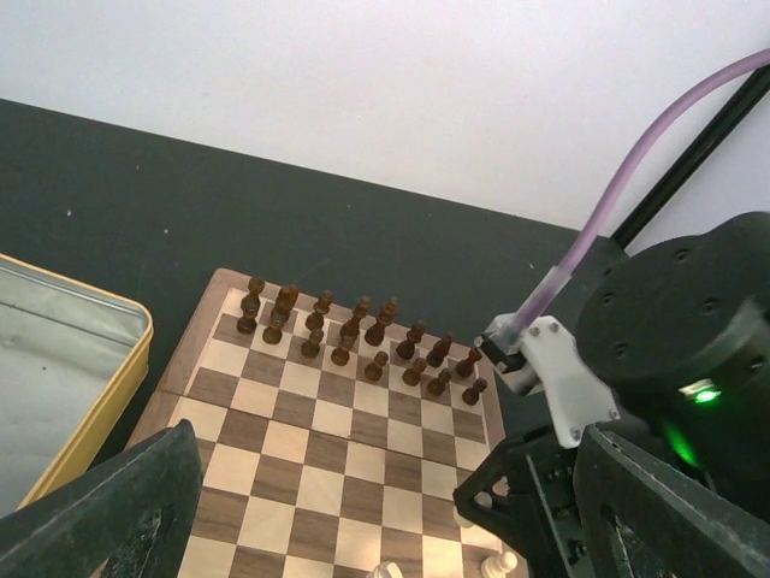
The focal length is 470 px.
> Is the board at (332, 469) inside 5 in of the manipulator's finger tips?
Nope
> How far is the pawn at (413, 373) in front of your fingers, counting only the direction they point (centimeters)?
Projected onto the approach axis, the distance from the fingertips to the pawn at (413, 373) comes to 27.6 cm.
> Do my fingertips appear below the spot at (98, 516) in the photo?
Nope.
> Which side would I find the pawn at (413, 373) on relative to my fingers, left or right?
The pawn at (413, 373) lies to the gripper's right.
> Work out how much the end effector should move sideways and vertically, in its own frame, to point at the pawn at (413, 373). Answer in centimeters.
In the tool frame, pointing the fingers straight at the pawn at (413, 373) calls for a shift of 1.9 cm right and 17.4 cm down.
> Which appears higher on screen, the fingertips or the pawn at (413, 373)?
The pawn at (413, 373) is higher in the image.
